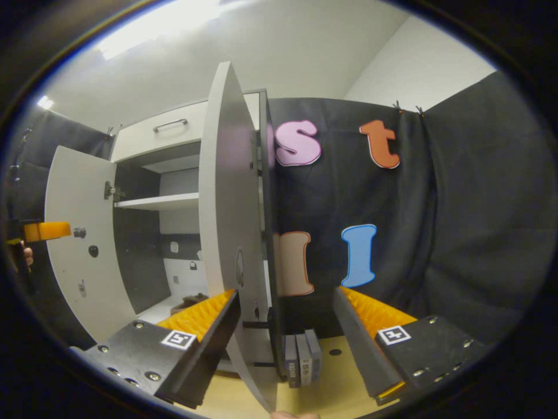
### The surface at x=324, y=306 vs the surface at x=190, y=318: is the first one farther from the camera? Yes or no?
yes

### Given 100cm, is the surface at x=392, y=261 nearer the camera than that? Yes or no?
yes

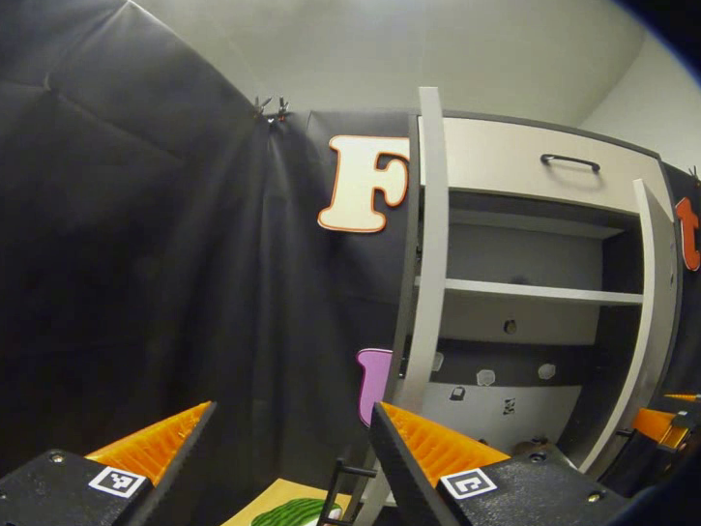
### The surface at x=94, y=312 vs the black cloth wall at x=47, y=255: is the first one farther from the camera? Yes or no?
yes

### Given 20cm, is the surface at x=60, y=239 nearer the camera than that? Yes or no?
no

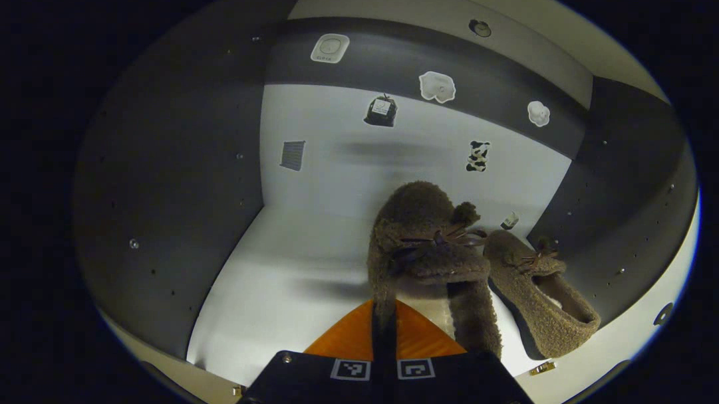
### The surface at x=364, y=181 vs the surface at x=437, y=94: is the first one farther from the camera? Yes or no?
yes

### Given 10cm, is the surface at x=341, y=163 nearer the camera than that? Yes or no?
no

